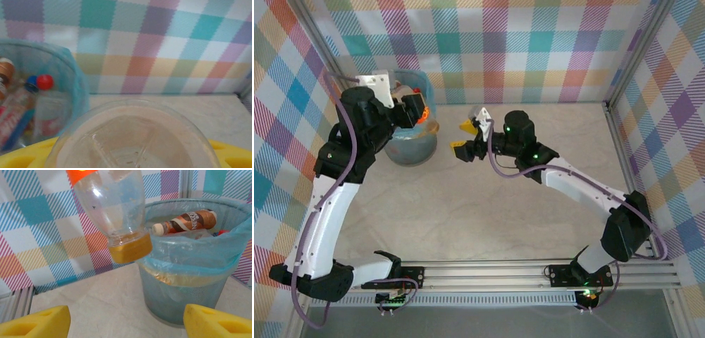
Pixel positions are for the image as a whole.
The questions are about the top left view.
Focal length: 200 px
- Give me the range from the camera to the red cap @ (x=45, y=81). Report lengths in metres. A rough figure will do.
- The red cap @ (x=45, y=81) sits about 0.38 metres away.
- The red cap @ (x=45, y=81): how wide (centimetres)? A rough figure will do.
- The red cap @ (x=45, y=81): about 3 centimetres.
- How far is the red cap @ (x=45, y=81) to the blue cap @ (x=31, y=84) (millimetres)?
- They're about 32 millimetres apart.
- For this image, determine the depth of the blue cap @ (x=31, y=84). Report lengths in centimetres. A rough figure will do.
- The depth is 38 centimetres.
